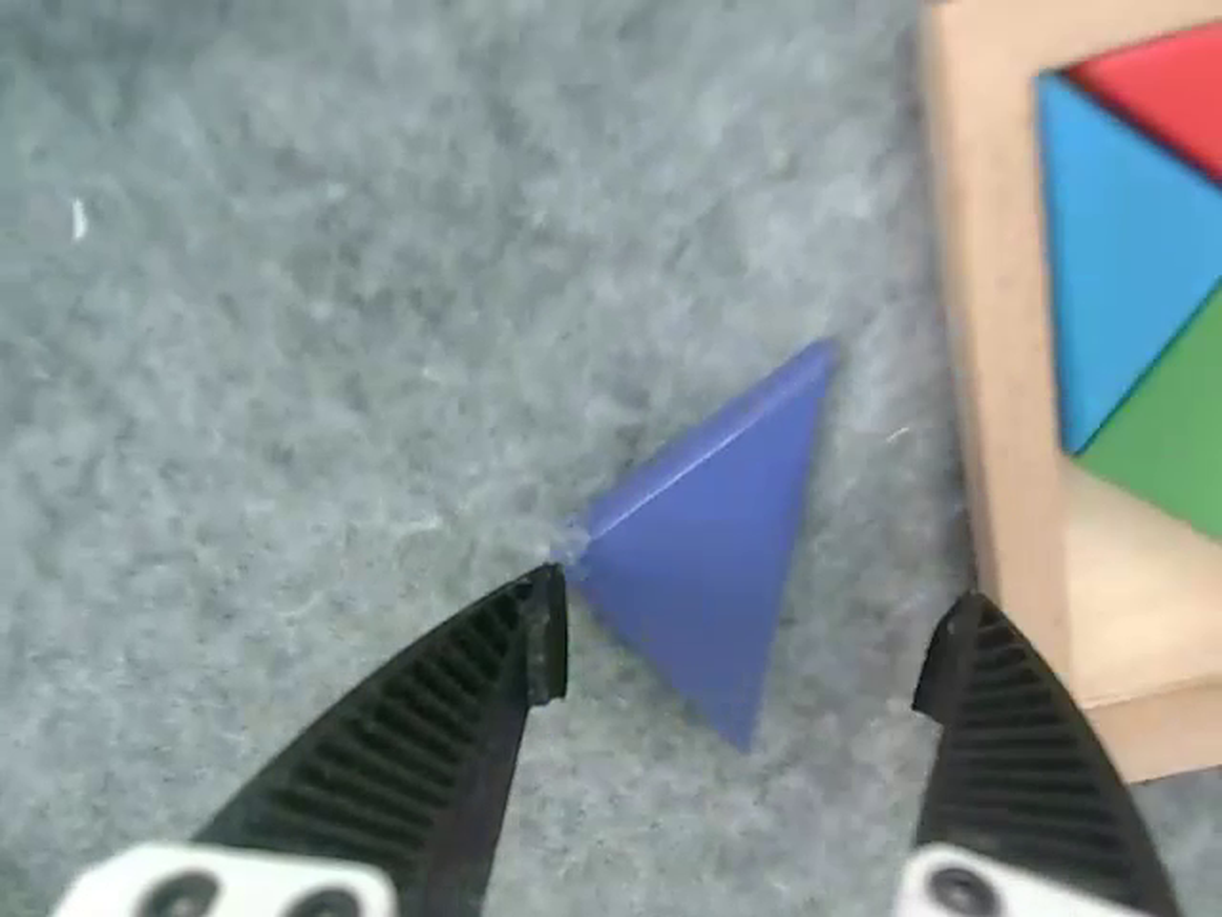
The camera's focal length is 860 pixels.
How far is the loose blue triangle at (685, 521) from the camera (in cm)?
12.2
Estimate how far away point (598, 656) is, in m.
0.142
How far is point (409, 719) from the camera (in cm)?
9.5
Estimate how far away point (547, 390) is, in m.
0.123
